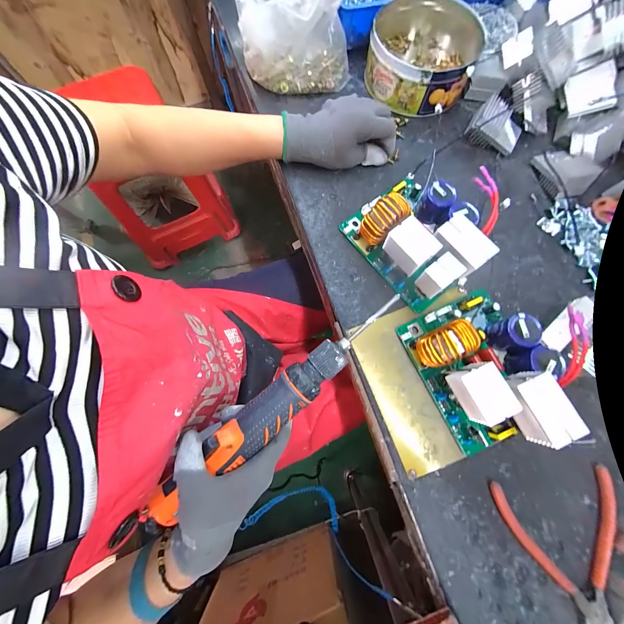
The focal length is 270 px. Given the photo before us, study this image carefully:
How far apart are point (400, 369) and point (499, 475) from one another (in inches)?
5.64

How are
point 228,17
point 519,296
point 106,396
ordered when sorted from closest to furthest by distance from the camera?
1. point 106,396
2. point 519,296
3. point 228,17

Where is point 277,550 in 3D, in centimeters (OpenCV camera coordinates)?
(-10.1, 70.4, 79.3)

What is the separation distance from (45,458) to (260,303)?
0.329 m

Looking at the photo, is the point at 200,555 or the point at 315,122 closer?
the point at 200,555

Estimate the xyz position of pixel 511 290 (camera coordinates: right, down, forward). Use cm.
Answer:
(24.7, -2.7, 33.3)

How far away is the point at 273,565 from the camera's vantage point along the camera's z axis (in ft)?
2.407

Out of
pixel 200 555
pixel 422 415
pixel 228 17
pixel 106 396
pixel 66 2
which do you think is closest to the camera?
pixel 106 396

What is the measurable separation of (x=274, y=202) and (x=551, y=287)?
1.172 meters

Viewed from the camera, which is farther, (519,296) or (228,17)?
(228,17)

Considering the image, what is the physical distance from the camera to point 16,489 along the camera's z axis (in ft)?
0.508

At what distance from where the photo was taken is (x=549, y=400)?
0.764 ft

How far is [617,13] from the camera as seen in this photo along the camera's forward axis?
0.337 meters

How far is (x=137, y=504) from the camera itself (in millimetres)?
204

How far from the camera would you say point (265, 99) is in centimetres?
42.1

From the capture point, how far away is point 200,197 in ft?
3.301

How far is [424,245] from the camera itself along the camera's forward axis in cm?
27.0

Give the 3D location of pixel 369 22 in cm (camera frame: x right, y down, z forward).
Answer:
(8.4, -42.7, 39.7)

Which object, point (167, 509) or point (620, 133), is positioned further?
point (620, 133)

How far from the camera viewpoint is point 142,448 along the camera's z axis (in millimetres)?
199

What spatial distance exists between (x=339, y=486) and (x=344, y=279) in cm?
91.2

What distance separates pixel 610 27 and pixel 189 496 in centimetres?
70.6

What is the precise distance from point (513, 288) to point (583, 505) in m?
0.237
